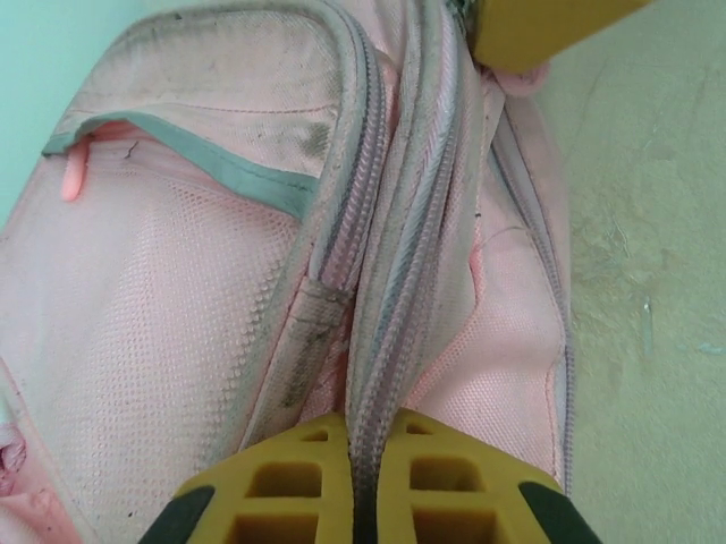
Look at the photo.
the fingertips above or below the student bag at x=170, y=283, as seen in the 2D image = below
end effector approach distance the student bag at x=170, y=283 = 4.4 cm
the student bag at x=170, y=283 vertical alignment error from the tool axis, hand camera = up: 1.2 cm
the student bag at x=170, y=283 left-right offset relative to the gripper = left: 5.6 cm
